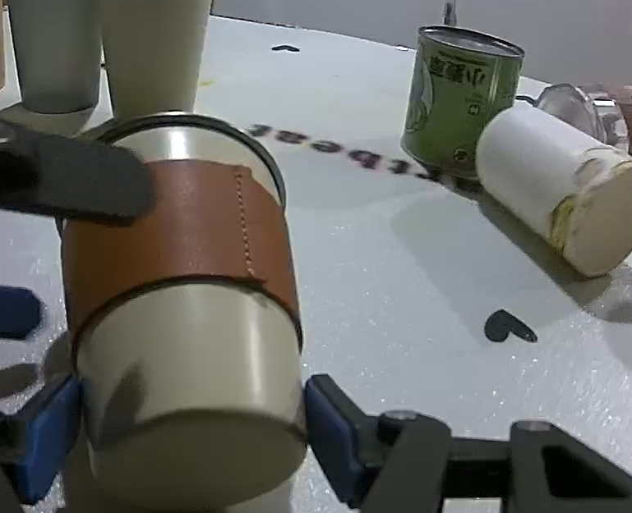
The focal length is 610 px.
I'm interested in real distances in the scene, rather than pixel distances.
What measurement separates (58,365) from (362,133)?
0.283m

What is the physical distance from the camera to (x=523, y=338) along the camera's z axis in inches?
9.79

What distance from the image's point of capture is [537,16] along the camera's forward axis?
1.113 m

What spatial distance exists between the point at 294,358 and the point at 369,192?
0.227 m

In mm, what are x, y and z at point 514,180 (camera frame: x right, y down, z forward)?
(107, -39, 312)

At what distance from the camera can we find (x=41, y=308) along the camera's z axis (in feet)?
0.633

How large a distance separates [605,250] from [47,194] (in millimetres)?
275

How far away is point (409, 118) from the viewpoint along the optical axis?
397mm

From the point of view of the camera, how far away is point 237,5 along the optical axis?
1.313m

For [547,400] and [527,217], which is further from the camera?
[527,217]

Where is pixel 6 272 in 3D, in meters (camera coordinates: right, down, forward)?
(-0.132, 0.007, 0.238)

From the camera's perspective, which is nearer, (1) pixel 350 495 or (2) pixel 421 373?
(1) pixel 350 495

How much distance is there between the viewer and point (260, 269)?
0.431 feet

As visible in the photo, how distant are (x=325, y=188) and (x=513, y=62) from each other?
146 millimetres

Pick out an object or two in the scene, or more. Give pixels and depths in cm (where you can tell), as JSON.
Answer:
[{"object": "white table", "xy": [551, 408]}, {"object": "green can", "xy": [461, 103], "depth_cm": 36.4}, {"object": "fallen white cup", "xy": [565, 190], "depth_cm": 27.9}, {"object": "brown leather sleeve", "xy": [185, 277], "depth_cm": 12.3}, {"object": "fallen glass", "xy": [628, 128]}]

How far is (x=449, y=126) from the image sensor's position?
374mm

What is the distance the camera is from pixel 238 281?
0.419 feet

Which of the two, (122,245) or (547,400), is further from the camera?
(547,400)
